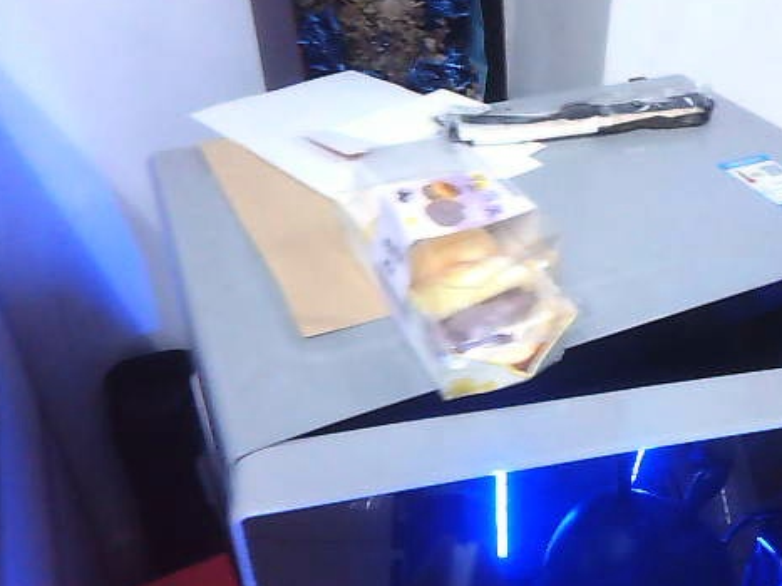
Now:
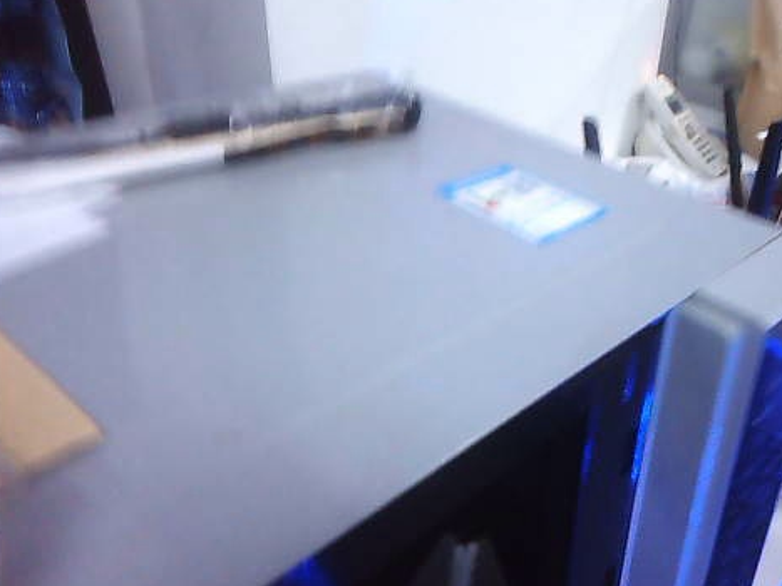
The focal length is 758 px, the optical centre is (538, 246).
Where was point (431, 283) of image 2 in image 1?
[712, 220]
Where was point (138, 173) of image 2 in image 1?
[552, 138]
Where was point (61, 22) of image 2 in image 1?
[484, 25]
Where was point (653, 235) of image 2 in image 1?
out of view
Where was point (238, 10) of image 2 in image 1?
[588, 19]
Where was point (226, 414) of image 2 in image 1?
[612, 263]
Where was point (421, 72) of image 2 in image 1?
[708, 68]
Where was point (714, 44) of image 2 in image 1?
out of view
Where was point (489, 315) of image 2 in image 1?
[744, 242]
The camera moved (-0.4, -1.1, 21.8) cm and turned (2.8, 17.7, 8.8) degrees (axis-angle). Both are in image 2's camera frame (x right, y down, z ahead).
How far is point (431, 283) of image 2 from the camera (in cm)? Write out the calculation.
Match in image 1: (712, 220)
Lens distortion: small
Without the rotation = (712, 220) rotated by (-2.8, -17.7, -8.8) degrees = (472, 249)
Disparity in x = 472 − 431 = 41 px
Pixels from centre = 472 − 538 = -66 px
Depth = (focal length × move right − pixels from centre × move ahead) / disparity = (758 × (-0.4) − (-66) × 21.8) / 41 = (-303.2 − (-1438.8)) / 41 = 1135.6 / 41 = 27.7 cm
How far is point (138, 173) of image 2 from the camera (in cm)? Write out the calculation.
Match in image 1: (552, 138)
Lens distortion: small
Without the rotation = (552, 138) rotated by (-2.8, -17.7, -8.8) degrees = (298, 189)
Disparity in x = 298 − 138 = 160 px
Pixels from centre = 298 − 538 = -240 px
Depth = (focal length × move right − pixels from centre × move ahead) / disparity = (758 × (-0.4) − (-240) × 21.8) / 160 = (-303.2 − (-5232)) / 160 = 4928.8 / 160 = 30.8 cm
